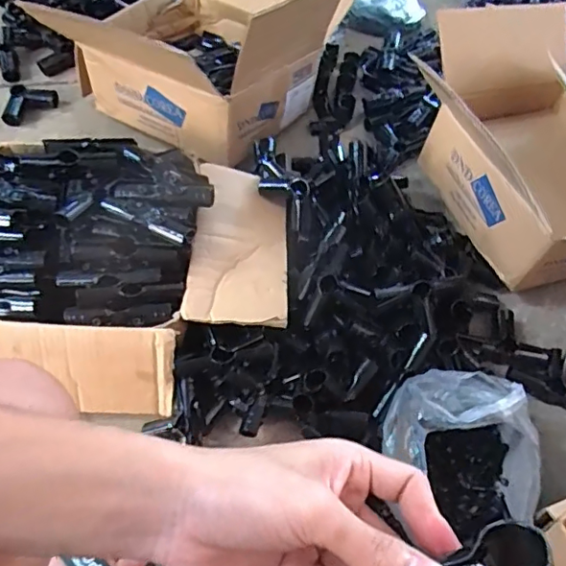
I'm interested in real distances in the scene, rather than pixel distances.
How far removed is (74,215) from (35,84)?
20.11 inches

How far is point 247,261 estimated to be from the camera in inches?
30.26

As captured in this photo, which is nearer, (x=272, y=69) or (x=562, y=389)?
(x=562, y=389)

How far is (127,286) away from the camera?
70.1 centimetres

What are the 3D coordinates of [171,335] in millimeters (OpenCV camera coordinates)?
(-139, 66, 696)

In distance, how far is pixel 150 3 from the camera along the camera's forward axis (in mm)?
1046

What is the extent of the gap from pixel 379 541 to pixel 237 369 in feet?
1.644

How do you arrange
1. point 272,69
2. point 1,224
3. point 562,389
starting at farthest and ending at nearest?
point 272,69 → point 562,389 → point 1,224

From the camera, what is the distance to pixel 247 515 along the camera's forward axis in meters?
0.247

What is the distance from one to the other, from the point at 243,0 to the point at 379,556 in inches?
44.25

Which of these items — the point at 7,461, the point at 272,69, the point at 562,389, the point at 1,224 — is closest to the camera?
the point at 7,461

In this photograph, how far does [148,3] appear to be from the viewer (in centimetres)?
104.0

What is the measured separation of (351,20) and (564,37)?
415 mm

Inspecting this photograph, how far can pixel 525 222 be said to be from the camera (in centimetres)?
81.2

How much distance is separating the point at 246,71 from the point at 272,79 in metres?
0.070

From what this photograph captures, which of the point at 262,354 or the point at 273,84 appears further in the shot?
the point at 273,84

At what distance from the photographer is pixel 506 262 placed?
0.845m

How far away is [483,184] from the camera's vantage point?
867 mm

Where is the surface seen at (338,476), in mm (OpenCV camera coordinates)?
(28, 98, 278)

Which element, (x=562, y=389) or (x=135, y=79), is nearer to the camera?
(x=562, y=389)

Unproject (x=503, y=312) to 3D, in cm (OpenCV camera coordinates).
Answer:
(35.4, 4.7, 87.3)

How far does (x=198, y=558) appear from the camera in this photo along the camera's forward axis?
262 mm

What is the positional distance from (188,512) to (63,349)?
0.509 meters
